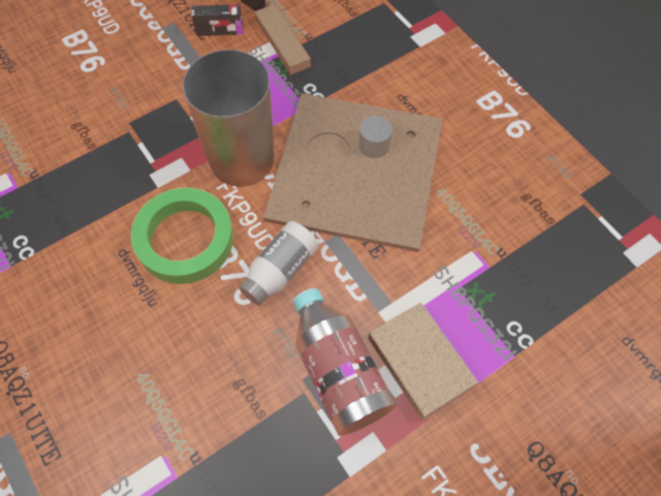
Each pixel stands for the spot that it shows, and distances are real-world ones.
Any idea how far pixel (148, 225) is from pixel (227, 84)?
About 18 cm.
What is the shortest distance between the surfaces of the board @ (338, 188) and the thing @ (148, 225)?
About 4 cm.
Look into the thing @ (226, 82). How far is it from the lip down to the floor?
About 14 cm.
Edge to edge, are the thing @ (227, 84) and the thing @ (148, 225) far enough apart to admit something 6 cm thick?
No.
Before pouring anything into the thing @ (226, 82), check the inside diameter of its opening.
About 9 cm.
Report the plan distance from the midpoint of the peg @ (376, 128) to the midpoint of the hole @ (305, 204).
About 12 cm.
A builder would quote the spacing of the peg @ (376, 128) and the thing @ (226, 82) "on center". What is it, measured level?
About 16 cm.
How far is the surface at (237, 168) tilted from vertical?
About 3 degrees.
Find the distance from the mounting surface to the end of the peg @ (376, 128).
About 3 cm.
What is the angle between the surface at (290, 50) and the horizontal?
About 0 degrees.
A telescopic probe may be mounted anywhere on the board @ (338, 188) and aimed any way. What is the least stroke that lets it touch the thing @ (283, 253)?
About 1 cm.
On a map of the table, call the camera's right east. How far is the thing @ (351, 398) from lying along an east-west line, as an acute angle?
About 64 degrees.
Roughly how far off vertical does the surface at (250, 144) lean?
About 2 degrees.
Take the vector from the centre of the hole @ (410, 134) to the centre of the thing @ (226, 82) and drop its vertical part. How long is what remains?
About 21 cm.
